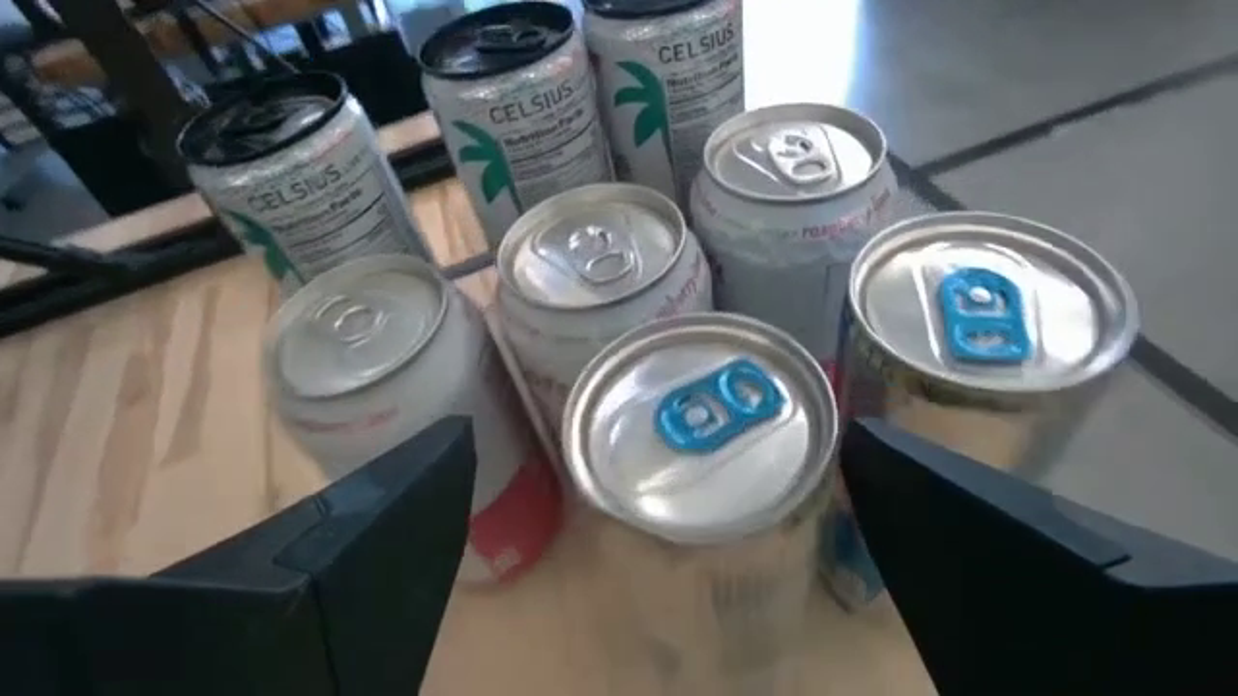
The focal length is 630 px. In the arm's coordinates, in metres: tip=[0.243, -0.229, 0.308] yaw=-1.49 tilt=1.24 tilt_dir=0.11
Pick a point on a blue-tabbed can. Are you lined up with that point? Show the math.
Blue-tabbed can: pixel (707, 435)
Going straight down, the gripper lands at: (677, 492)
Offset right in the picture ≈ 0.007 m
Offset up in the picture ≈ 0.011 m
Picture right, in the arm's axes = (cos(yaw), sin(yaw)) = (cos(-1.49), sin(-1.49)) = (0.081, -0.997)
Picture up, in the arm's axes = (-sin(yaw), cos(yaw)) = (0.997, 0.081)
Move = offset right · picture right + offset up · picture up = 0.007 · (0.081, -0.997) + 0.011 · (0.997, 0.081) = (0.012, -0.006) m
Target = tip + move = (0.243, -0.229) + (0.012, -0.006) = (0.255, -0.235) m
Distance to move = √(0.012² + (-0.006)²) = 0.013 m
Lined up (within 0.02 m)? 0.013 < 0.02, so yes
